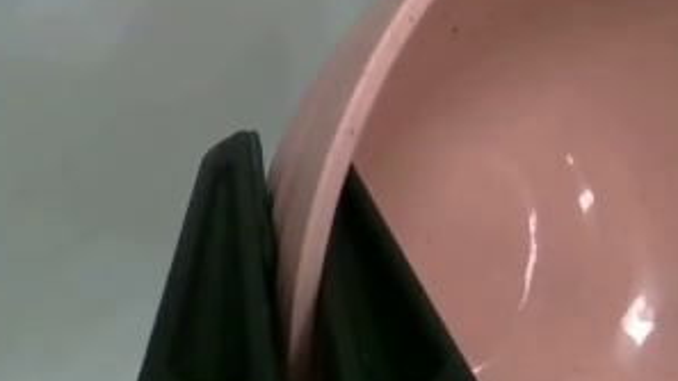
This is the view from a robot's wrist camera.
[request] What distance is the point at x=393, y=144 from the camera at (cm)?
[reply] It's 14.3 cm away.
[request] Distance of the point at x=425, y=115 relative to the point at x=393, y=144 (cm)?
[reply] Straight line: 0.8 cm.
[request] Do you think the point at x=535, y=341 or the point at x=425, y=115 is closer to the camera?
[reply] The nearer one is the point at x=425, y=115.
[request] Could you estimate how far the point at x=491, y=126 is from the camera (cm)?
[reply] Depth: 15.5 cm.
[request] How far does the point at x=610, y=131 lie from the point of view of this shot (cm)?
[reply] It's 16.0 cm away.
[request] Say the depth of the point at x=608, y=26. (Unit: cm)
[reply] The point at x=608, y=26 sits about 14.5 cm away.
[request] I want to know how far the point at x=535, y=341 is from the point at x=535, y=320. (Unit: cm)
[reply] Looks like 0.4 cm.
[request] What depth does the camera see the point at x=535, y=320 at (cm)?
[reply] Looks like 16.7 cm.
